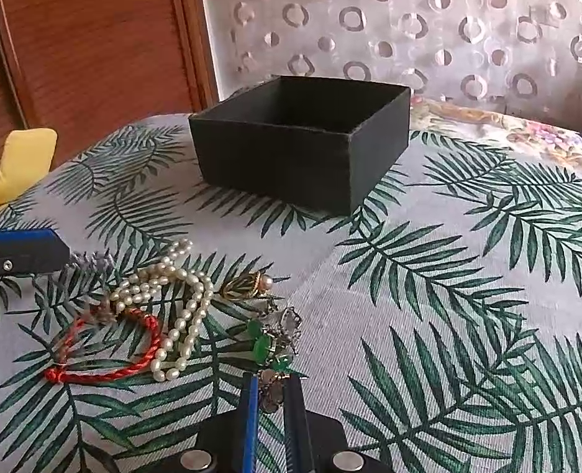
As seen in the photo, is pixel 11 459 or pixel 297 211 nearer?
pixel 11 459

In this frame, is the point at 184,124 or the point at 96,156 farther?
the point at 184,124

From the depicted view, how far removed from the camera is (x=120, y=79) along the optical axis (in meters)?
1.04

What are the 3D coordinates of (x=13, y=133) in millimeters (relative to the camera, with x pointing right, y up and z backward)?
(-476, 201, -526)

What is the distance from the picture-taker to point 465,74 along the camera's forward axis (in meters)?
1.78

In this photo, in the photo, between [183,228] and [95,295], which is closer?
[95,295]

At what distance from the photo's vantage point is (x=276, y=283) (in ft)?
0.66

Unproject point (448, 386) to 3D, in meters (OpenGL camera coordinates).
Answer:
(0.066, -0.060, -0.140)

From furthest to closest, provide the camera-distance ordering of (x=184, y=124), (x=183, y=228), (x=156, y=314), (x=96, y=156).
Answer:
(x=184, y=124)
(x=96, y=156)
(x=183, y=228)
(x=156, y=314)

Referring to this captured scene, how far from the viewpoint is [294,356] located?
6.36 inches

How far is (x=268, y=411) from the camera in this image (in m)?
0.14

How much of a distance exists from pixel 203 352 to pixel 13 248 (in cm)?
11.4

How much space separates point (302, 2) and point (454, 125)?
128.4 centimetres

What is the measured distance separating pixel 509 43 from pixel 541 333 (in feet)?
6.69

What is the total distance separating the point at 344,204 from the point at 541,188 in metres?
0.17

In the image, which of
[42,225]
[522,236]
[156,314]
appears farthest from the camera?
[42,225]

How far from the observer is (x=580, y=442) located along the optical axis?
4.21 inches

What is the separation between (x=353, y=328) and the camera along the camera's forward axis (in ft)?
0.56

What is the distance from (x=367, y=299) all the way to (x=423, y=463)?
86 mm

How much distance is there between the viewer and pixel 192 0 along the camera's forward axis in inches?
48.16

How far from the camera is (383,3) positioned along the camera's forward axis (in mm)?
1721

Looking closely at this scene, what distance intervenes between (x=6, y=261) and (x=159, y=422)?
11.0cm

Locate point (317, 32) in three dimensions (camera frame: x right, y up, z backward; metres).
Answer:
(0.161, 1.168, -1.955)
